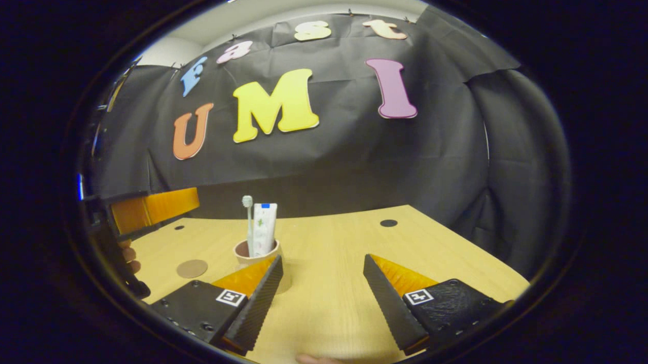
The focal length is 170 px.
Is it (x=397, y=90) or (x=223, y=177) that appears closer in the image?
(x=397, y=90)

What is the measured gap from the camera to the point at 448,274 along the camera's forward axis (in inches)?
7.14

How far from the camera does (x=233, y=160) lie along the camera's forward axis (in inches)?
22.69

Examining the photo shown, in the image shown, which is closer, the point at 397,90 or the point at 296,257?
the point at 296,257

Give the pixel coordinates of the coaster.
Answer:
(192,268)

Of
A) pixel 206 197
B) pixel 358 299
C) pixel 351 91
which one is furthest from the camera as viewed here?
pixel 206 197

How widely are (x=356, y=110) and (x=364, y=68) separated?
24.1cm

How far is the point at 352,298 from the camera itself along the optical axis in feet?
0.62

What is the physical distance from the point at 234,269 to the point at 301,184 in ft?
1.29

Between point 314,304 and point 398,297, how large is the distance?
0.624ft

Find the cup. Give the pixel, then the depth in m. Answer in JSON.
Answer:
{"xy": [255, 252], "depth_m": 0.225}

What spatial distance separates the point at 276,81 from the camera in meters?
0.55

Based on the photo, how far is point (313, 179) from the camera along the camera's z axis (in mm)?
582

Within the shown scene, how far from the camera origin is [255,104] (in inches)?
21.99

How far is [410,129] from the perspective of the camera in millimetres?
515

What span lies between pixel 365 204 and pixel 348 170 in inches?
6.27

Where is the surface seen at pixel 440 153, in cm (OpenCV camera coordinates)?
(45.1, -12.8, 51.6)

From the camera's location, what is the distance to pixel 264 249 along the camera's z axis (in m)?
0.23

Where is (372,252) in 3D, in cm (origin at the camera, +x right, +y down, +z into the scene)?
(10.6, 17.5, 31.8)
